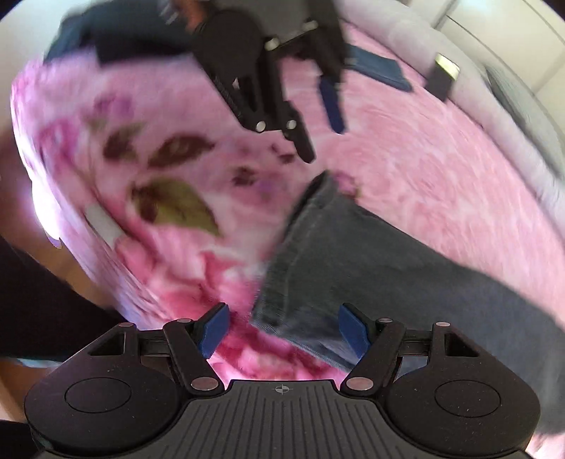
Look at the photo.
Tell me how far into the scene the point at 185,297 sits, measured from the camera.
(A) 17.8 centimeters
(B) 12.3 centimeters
(A) 17.8 centimeters

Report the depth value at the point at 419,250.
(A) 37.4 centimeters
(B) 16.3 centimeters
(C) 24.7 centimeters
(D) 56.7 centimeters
(C) 24.7 centimeters

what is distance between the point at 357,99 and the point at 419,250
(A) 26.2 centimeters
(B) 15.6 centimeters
(A) 26.2 centimeters

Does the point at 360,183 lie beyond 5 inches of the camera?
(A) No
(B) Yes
(B) Yes

